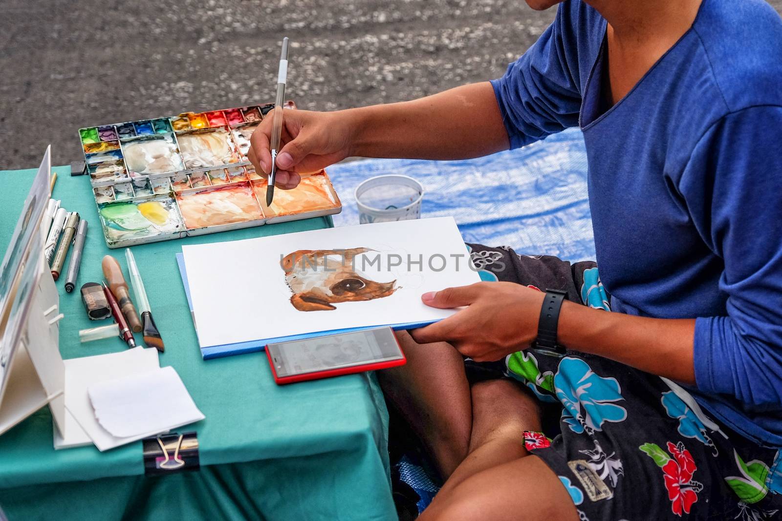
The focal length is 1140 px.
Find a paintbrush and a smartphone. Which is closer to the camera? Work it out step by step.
Paintbrush: at (277, 119), depth: about 125.5 cm
Smartphone: at (335, 355), depth: about 105.2 cm
Comparison: 105.2 < 125.5
Answer: smartphone
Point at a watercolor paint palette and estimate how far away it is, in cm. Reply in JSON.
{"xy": [189, 177], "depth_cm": 130.7}
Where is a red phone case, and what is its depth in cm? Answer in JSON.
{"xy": [334, 370], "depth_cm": 103.5}
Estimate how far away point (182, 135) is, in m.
1.37
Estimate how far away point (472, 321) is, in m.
1.11
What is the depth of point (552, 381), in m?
1.27
